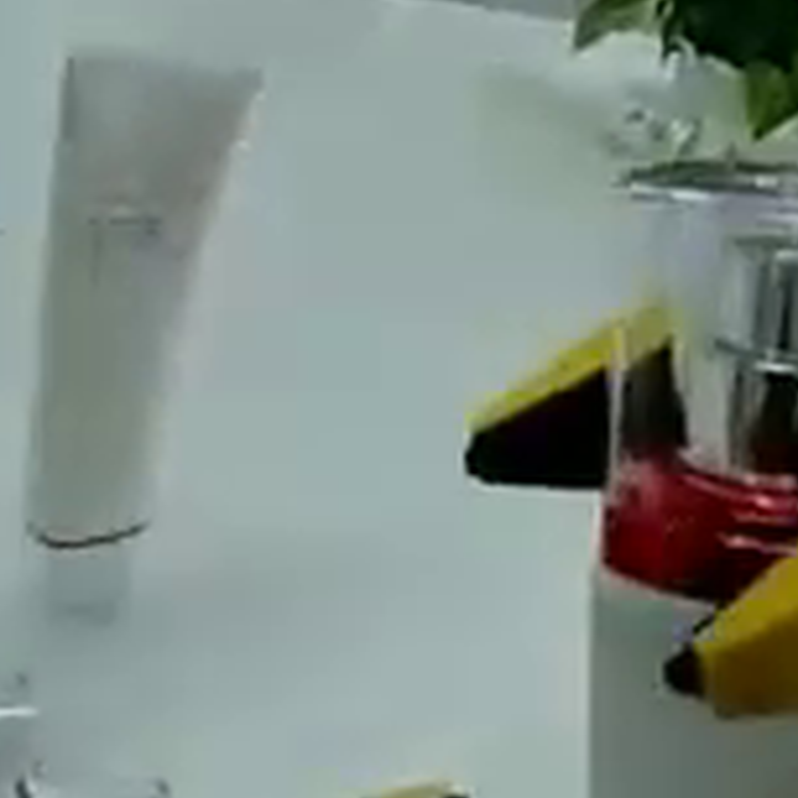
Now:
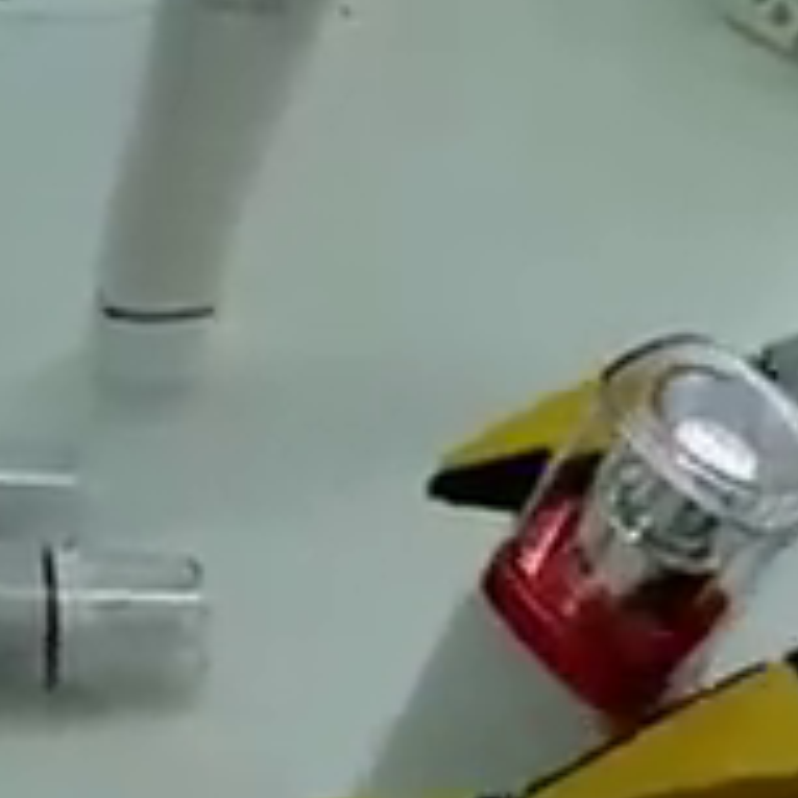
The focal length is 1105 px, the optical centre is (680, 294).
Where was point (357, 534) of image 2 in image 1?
[311, 728]
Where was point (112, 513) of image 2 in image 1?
[72, 736]
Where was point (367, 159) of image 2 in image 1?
[269, 344]
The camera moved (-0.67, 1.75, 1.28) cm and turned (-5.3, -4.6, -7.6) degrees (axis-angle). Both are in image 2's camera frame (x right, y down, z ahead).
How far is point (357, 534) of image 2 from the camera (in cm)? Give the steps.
Same point in image 1: (311, 728)
Lens distortion: too large to triangulate
Depth by eye ≈ 32.8 cm
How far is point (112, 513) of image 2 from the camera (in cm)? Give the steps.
Same point in image 1: (72, 736)
Lens distortion: too large to triangulate
Depth by eye ≈ 28.3 cm
